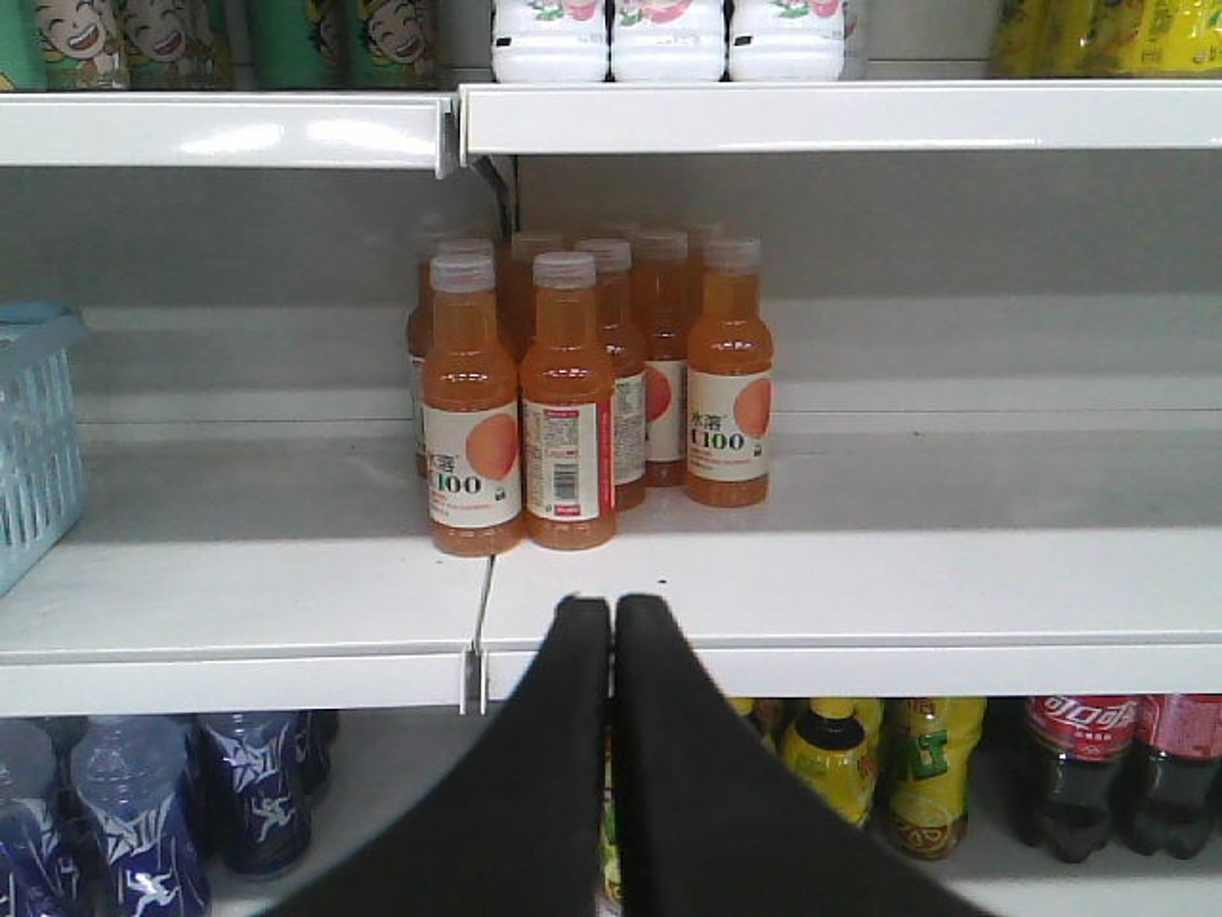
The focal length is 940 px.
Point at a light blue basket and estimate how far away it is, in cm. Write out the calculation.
Location: (41, 447)
Edge pixels: (42, 304), (42, 554)
Size in the image = 554 - 304 = 250 px
Physical size: about 17.1 cm
Distance from the camera = focal length * physical size / size in the image = 940 * 17.1 / 250 = 64.3 cm
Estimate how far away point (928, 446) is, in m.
0.83
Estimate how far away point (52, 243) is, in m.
0.80
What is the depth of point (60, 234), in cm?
79.7
